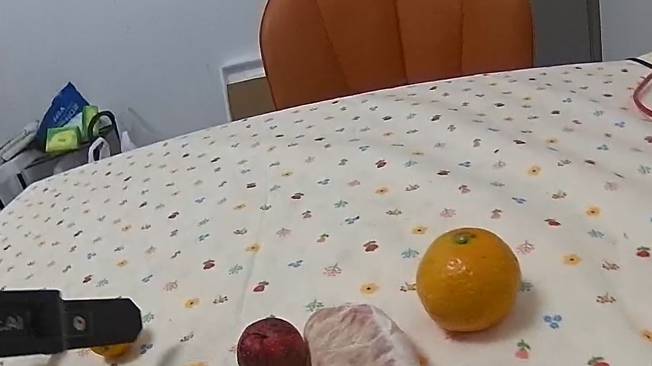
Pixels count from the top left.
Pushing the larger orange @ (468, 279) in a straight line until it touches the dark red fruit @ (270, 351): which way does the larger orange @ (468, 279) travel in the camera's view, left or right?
left

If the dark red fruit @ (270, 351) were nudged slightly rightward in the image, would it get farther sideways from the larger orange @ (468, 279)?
no

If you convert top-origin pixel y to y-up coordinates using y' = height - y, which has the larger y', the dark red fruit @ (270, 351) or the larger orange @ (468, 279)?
the larger orange

